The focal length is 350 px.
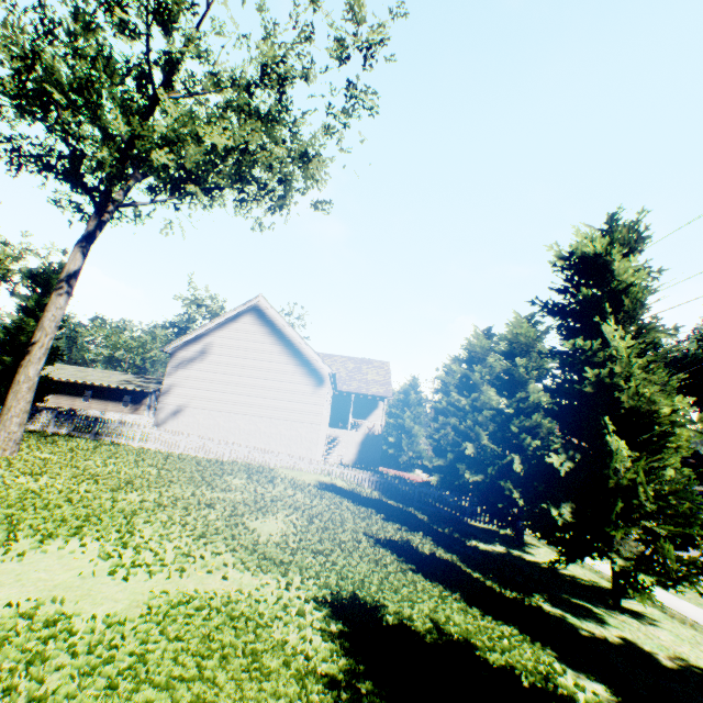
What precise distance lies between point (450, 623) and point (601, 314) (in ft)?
32.7

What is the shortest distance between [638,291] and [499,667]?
10339 millimetres

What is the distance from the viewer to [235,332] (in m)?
23.0

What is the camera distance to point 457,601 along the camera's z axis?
7371 millimetres

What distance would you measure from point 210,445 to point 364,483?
29.2 ft

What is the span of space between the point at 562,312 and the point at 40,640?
1460cm

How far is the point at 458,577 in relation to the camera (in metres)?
8.61

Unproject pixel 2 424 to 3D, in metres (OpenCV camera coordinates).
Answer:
(-11.82, 2.48, 11.91)

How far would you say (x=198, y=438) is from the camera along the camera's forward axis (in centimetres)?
1994

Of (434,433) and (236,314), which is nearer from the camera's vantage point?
(236,314)

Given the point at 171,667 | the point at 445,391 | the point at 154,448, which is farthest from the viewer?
the point at 445,391

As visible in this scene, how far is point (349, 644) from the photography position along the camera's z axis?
4.89m

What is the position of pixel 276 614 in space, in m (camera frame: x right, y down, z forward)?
(-1.09, 3.80, 5.08)

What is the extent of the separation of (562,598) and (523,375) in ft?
28.4

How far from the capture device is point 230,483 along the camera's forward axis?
41.1 ft

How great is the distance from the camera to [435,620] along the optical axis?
625 cm

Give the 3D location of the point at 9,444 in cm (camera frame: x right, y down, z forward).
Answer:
(-1160, 315, 1191)

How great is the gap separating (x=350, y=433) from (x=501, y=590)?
22.5m

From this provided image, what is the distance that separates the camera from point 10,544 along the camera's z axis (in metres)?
5.39

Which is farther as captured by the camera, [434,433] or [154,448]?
[434,433]

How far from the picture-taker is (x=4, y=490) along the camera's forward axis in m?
7.81

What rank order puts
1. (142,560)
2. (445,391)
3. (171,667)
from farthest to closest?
(445,391), (142,560), (171,667)

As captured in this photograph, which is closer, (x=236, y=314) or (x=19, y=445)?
(x=19, y=445)
